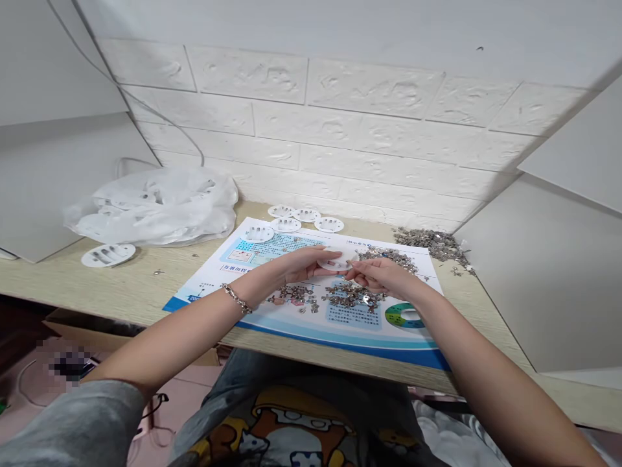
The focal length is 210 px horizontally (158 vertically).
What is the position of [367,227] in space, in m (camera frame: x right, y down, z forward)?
(0.146, -0.021, 0.533)

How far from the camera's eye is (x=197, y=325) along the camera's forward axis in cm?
22.9

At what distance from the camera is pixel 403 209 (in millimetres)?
504

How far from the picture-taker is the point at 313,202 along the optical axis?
0.541 meters

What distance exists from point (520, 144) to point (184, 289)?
0.637 metres

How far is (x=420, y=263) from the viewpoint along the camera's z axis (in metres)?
0.429

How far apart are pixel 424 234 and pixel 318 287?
340mm

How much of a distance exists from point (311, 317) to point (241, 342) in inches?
4.02

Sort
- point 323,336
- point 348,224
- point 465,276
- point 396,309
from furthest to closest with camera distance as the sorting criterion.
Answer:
point 348,224
point 465,276
point 396,309
point 323,336

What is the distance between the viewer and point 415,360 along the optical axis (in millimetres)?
271

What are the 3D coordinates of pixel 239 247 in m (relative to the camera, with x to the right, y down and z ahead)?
(-0.143, 0.036, 0.409)

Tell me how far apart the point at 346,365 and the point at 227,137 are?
56.2 centimetres

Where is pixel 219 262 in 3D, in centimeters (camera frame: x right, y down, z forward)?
(-16.6, 7.0, 37.3)

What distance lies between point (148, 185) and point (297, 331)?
48.1 cm

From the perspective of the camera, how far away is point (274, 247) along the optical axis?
1.395ft

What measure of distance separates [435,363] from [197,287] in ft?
1.213

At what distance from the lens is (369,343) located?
281 millimetres

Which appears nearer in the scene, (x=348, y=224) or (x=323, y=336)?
(x=323, y=336)

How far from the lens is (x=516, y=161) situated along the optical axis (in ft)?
1.228

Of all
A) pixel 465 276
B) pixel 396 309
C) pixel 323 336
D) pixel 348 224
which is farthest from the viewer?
pixel 348 224

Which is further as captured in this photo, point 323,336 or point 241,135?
point 241,135

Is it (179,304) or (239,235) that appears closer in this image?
(179,304)

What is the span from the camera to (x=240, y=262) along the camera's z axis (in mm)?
379
